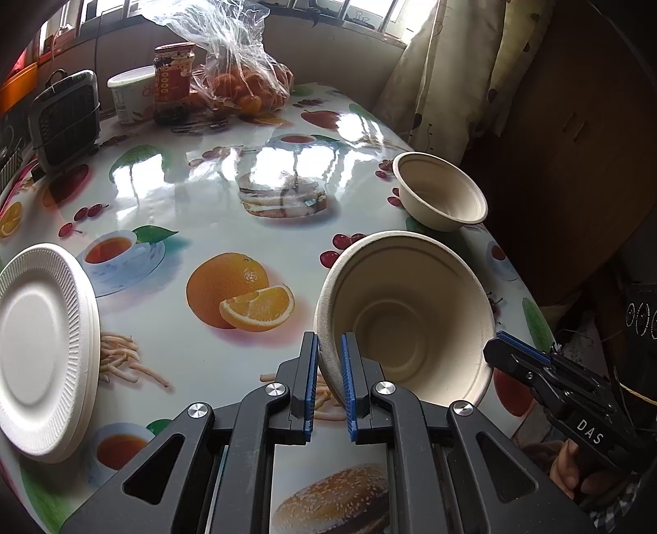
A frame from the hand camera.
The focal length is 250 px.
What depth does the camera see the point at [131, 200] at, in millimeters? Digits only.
195
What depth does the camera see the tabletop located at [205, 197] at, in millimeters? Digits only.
223
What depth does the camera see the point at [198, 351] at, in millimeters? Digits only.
149
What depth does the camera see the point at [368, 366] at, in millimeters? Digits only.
95
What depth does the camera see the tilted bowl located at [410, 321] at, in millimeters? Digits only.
192
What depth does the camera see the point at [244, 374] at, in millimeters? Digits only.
150
